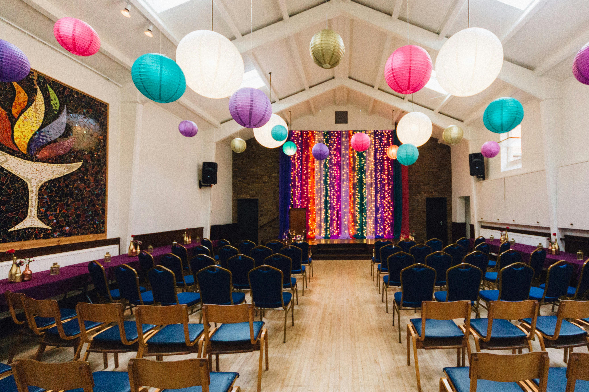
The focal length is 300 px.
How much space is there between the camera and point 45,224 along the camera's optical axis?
5.02 metres

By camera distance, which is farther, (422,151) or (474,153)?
(422,151)

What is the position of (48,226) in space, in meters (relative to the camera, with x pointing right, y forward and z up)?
(-3.55, 5.06, -0.47)

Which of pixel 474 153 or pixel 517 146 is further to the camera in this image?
pixel 474 153

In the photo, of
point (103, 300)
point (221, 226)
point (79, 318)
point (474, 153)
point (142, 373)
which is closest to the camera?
point (142, 373)

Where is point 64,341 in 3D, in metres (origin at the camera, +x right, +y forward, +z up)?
(-1.92, 2.89, -1.26)

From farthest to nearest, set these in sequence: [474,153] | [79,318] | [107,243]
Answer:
[474,153], [107,243], [79,318]

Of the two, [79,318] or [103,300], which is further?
[103,300]

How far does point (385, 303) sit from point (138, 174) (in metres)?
5.55

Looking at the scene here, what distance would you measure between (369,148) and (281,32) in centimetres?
571

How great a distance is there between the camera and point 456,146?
10.1 meters

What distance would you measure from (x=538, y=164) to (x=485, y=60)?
516 centimetres

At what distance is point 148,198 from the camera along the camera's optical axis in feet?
24.0

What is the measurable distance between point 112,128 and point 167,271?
166 inches

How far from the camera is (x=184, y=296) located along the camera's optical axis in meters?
4.07

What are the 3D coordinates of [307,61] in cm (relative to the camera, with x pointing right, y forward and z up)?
(46, 824, 369)

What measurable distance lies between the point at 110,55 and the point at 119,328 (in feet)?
16.0

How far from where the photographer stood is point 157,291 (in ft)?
12.1

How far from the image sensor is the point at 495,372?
1.38m

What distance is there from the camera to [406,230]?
10491 mm

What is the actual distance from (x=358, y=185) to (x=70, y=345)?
30.9 ft

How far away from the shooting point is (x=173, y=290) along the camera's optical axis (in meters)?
3.63

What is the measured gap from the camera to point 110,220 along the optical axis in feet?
21.0
